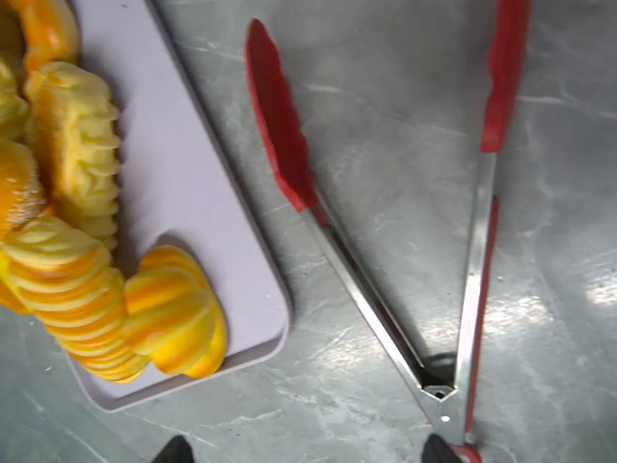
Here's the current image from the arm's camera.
> whether point (78, 187) is farther from the viewer than point (547, 403)
Format: JSON
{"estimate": true}
> Where along the depth axis is point (463, 254), counting from the camera? Answer in cm. A rough figure will do. Format: JSON
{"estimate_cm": 18}
> Work out how far point (88, 71) is from the camera's viewpoint. Answer in cm. A rough figure will do. Format: JSON
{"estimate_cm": 27}
> How far back from the lens is point (70, 398)? Answer in cm. A rough figure will do. Format: JSON
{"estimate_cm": 39}
